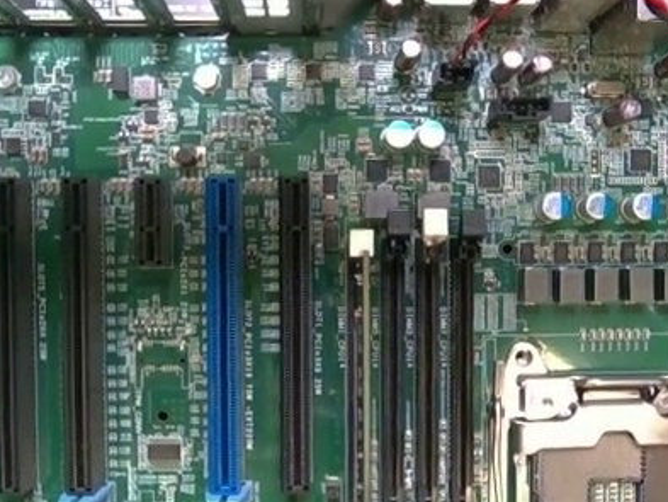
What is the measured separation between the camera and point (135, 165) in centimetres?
19.9

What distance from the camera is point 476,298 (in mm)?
201

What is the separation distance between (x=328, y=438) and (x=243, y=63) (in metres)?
0.11

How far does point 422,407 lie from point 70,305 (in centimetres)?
10.8

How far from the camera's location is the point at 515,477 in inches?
7.76

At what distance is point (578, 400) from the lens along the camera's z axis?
198mm

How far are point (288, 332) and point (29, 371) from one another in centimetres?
7.6

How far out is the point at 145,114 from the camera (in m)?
0.20

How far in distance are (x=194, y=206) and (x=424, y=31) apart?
3.38 inches

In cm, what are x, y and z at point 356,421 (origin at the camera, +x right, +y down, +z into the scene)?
(0.7, 5.1, 19.8)

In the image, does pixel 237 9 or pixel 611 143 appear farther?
pixel 611 143

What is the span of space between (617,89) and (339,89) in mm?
83

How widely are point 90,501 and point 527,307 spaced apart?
0.14 metres

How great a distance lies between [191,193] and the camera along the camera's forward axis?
0.654 ft

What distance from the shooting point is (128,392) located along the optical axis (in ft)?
0.65

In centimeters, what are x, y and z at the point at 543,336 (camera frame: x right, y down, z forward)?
(6.3, 2.6, 20.1)

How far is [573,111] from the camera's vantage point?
203 mm

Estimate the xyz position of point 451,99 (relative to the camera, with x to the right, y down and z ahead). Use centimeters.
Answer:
(3.5, -4.5, 20.2)

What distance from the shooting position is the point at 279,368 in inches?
7.81
